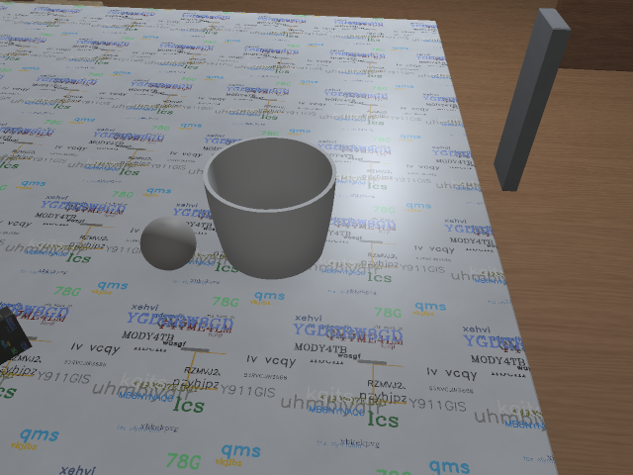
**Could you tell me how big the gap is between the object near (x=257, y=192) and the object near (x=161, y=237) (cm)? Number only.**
2.2

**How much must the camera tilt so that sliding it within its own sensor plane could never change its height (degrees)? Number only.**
48

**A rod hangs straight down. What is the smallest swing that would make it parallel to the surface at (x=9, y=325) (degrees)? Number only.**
0

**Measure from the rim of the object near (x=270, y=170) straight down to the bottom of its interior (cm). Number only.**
9.5

